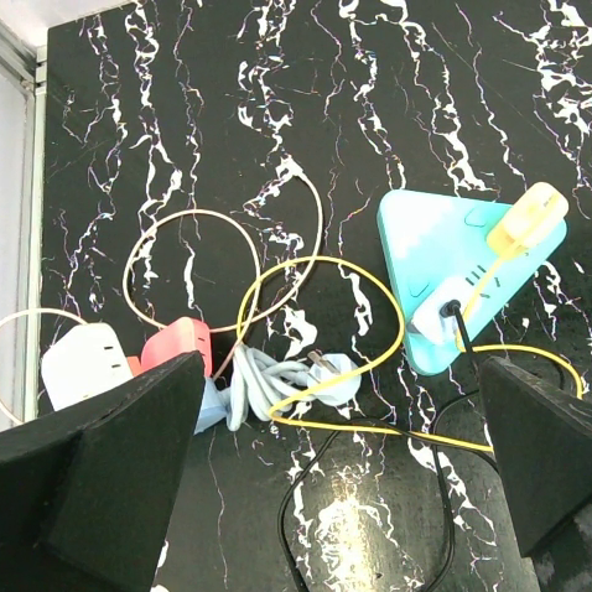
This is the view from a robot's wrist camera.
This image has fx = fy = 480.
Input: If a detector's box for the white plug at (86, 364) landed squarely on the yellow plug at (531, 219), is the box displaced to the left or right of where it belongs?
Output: Right
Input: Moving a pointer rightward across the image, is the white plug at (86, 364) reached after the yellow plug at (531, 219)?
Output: No
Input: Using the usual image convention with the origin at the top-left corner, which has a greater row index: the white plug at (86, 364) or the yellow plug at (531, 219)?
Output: The white plug
